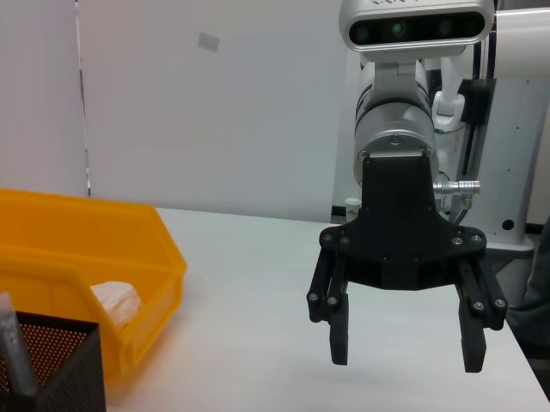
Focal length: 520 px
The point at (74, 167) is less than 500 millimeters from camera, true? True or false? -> false
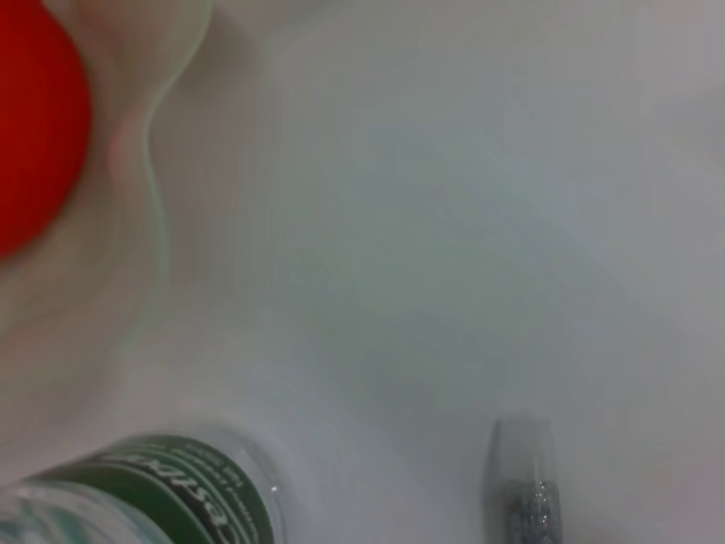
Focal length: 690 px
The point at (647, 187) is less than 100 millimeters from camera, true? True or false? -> false
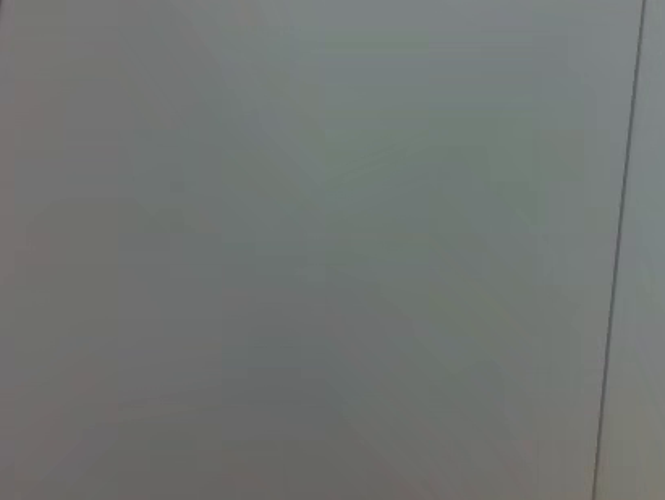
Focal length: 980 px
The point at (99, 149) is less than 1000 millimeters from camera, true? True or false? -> true
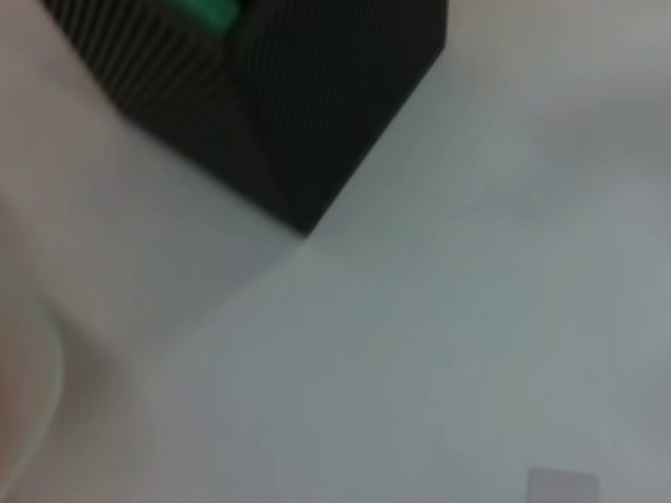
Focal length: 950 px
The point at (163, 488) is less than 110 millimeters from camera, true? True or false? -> false
